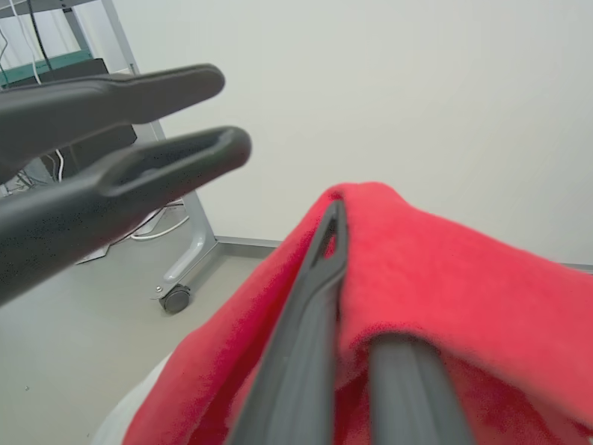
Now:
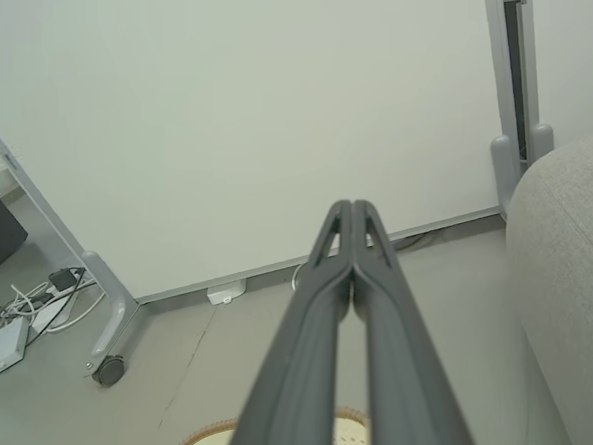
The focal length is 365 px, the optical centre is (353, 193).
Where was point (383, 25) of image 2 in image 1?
[590, 10]
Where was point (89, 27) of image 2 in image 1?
out of view
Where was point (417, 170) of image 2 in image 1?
[562, 198]
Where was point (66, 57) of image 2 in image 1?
out of view
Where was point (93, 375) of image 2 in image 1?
[160, 299]
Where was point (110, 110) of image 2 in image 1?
[240, 42]
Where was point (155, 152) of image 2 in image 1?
[273, 98]
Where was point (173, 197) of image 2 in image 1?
[277, 150]
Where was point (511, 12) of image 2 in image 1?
out of view
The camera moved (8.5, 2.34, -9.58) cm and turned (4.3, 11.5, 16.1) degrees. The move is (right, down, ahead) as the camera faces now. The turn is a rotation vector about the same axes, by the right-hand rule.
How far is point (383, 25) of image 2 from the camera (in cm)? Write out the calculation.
Match in image 1: (590, 10)
Lens distortion: too large to triangulate
Depth by eye ≈ 61.5 cm
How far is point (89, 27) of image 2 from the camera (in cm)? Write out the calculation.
Match in image 1: out of view, so can't triangulate
Depth by eye ≈ 61.1 cm
